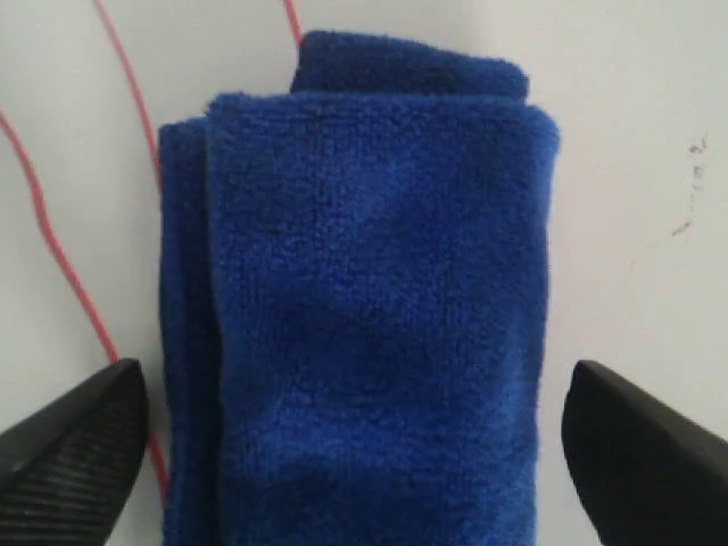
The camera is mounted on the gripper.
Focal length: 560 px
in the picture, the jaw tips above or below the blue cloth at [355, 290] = below
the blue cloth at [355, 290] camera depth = 4 inches
